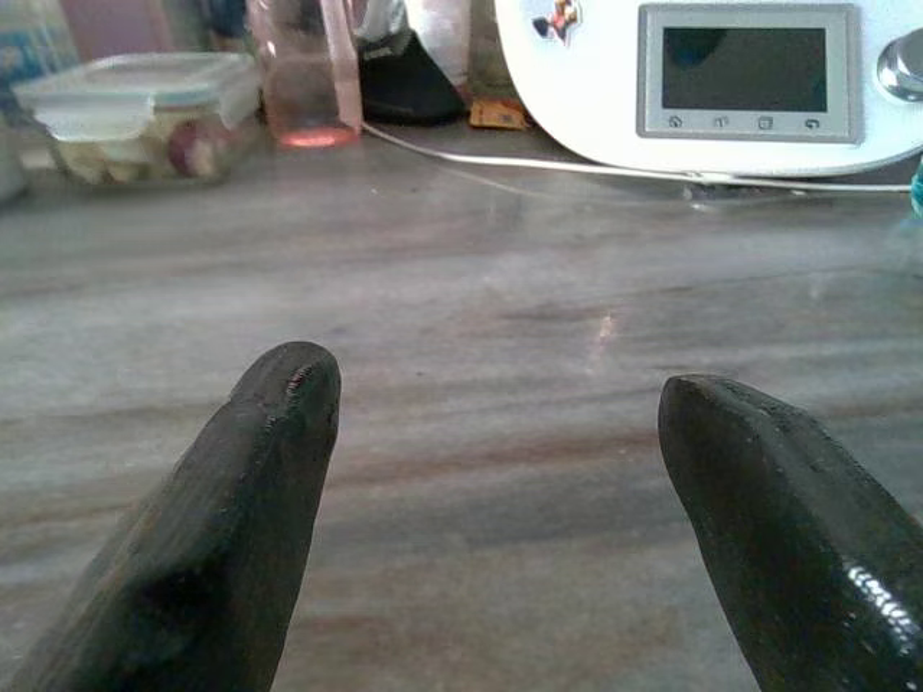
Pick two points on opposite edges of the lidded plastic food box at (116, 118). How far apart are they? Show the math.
Real span ≈ 13.1 cm
Endpoints: (32, 118), (255, 118)
Span in pixels = 255 - 32 = 223 px
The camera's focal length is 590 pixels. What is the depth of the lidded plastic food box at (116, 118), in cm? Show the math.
Distance = focal length * real span / span in pixels = 590 * 13.1 / 223 = 34.7 cm
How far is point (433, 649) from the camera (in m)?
0.115
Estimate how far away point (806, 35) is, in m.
0.336
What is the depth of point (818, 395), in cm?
18.1
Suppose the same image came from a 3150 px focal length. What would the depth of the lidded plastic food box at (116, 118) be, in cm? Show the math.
Distance = focal length * real span / span in pixels = 3150 * 13.1 / 223 = 185.0 cm
